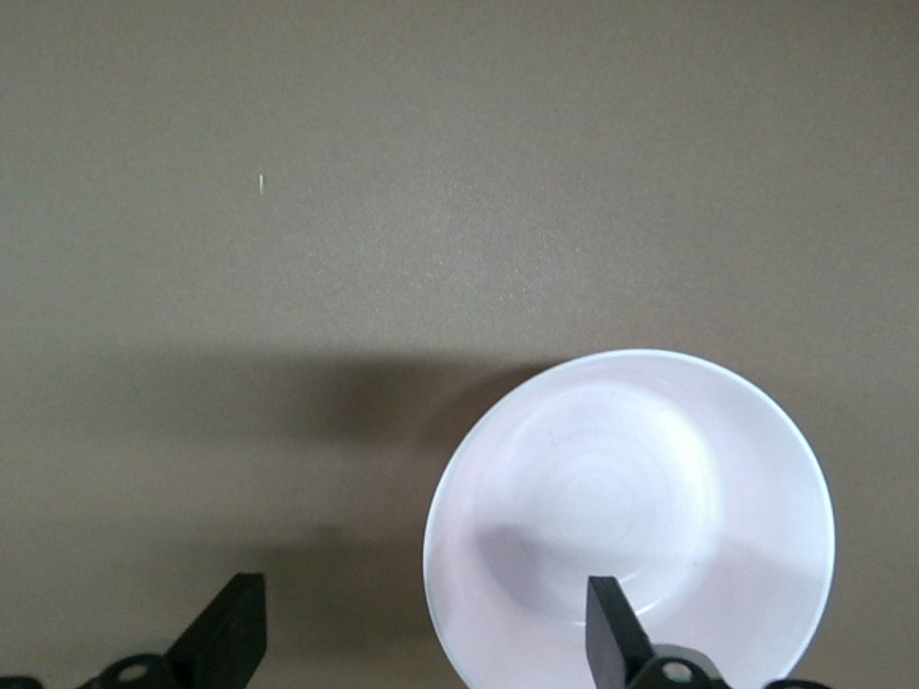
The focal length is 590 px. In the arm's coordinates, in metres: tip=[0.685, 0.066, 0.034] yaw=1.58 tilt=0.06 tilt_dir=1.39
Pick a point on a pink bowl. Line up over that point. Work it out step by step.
Pink bowl: at (629, 514)
Going straight down, the gripper lands at: (427, 585)
Offset right in the picture ≈ 0.072 m
Offset up in the picture ≈ 0.003 m
Picture right, in the arm's axes = (cos(yaw), sin(yaw)) = (cos(1.58), sin(1.58)) = (-0.009, 1.000)
Picture up, in the arm's axes = (-sin(yaw), cos(yaw)) = (-1.000, -0.009)
Move = offset right · picture right + offset up · picture up = 0.072 · (-0.009, 1.000) + 0.003 · (-1.000, -0.009) = (-0.004, 0.072) m
Target = tip + move = (0.685, 0.066) + (-0.004, 0.072) = (0.681, 0.138) m
Distance to move = √((-0.004)² + 0.072²) = 0.072 m
Lined up to begin with (within 0.02 m)? 0.072 ≥ 0.02, so no
